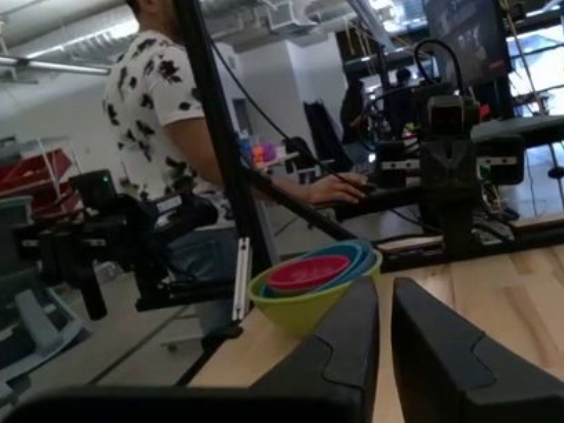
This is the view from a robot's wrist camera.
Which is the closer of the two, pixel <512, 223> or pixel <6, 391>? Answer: pixel <512, 223>
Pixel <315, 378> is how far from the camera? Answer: 2.4 inches
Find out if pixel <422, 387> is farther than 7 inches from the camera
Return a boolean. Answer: false
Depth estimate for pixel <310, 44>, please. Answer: 209.2 inches
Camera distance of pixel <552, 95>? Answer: 185.4 inches
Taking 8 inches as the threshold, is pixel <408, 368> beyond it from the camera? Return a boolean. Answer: false
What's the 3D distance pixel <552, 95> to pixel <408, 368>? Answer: 223.5 inches
